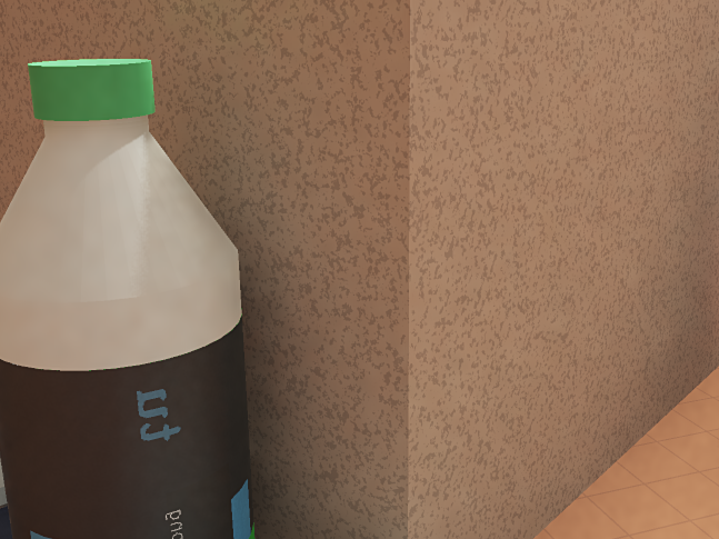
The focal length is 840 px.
If you measured straight from the spot at pixel (x=479, y=400) to the spot at pixel (x=373, y=351) with a ruler, what would you get?
Options: 3.1 cm | 4.5 cm | 2.1 cm | 1.4 cm
4.5 cm
So how far away from us is the bottle at (x=116, y=356) in this picture?
Options: 6.6 cm | 19.9 cm | 11.5 cm | 3.8 cm
19.9 cm
What is the true 3D distance from the spot at pixel (x=590, y=488) to the bottle at (x=116, y=356)?
Options: 21.4 cm | 14.3 cm | 31.9 cm | 9.6 cm
21.4 cm
Which has more distance from the camera: the spot at pixel (x=590, y=488) or the spot at pixel (x=121, y=336)?
Options: the spot at pixel (x=590, y=488) | the spot at pixel (x=121, y=336)
the spot at pixel (x=590, y=488)
Give me the depth of the spot at pixel (x=505, y=179).
Options: 24.3 cm | 12.1 cm | 6.0 cm | 48.7 cm
24.3 cm
How far away does the spot at pixel (x=479, y=400) sit from the point where this was shot?
Options: 25.5 cm | 12.3 cm
25.5 cm
